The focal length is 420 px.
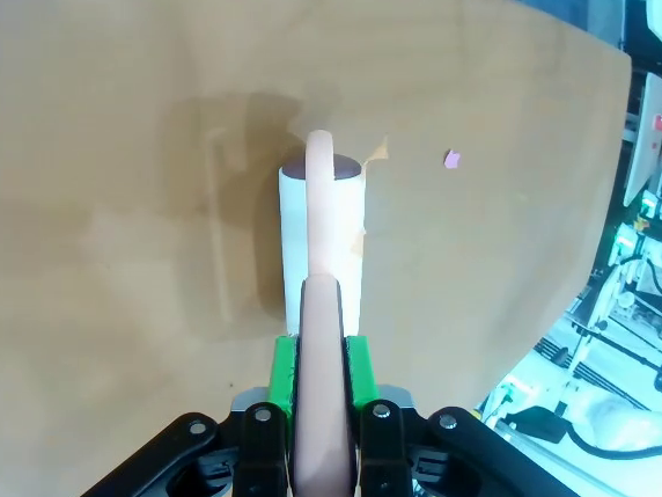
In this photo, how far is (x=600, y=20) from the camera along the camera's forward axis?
2.633 m

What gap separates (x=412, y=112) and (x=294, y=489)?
0.794ft

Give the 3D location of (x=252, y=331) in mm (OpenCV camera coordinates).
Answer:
(-47, 50, 245)

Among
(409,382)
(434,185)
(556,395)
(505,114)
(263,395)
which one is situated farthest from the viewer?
(556,395)

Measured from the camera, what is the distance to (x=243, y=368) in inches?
9.86

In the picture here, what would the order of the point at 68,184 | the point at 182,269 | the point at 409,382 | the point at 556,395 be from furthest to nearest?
1. the point at 556,395
2. the point at 409,382
3. the point at 182,269
4. the point at 68,184

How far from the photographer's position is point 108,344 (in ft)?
0.599

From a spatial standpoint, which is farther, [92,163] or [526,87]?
[526,87]

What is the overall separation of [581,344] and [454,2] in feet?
6.946

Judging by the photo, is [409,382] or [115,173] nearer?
[115,173]

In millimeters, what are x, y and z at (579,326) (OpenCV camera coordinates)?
(1234, 381, 1807)

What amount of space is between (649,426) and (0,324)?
1099 mm

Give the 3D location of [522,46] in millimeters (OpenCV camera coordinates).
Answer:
(186, -194, 344)

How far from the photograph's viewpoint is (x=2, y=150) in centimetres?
12.3

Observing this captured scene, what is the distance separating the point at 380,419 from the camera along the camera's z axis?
0.102 meters

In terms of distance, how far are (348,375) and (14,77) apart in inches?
6.43

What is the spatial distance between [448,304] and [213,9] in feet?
1.126

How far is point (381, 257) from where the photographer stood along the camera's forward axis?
0.994 feet

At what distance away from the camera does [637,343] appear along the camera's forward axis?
3.530 m

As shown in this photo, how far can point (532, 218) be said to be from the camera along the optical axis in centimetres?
49.7

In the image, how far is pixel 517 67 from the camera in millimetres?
350

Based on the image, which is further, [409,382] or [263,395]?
[409,382]

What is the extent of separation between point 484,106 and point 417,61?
0.104m
